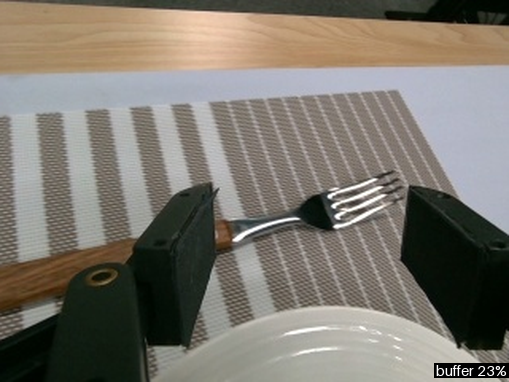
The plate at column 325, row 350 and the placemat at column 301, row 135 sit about 13 centimetres from each other.
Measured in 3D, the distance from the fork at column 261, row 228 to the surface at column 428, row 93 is 19 centimetres.
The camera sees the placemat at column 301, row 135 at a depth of 22 centimetres.
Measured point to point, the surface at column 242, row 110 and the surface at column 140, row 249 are 16 centimetres apart.
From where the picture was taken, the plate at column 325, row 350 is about 14 centimetres away.
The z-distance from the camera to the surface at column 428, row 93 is 27 centimetres.
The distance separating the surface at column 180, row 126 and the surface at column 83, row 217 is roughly 7 centimetres.
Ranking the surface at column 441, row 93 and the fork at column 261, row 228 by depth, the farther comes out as the surface at column 441, row 93.
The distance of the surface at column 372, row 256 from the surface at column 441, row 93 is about 17 centimetres.
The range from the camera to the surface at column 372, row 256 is 19 centimetres.
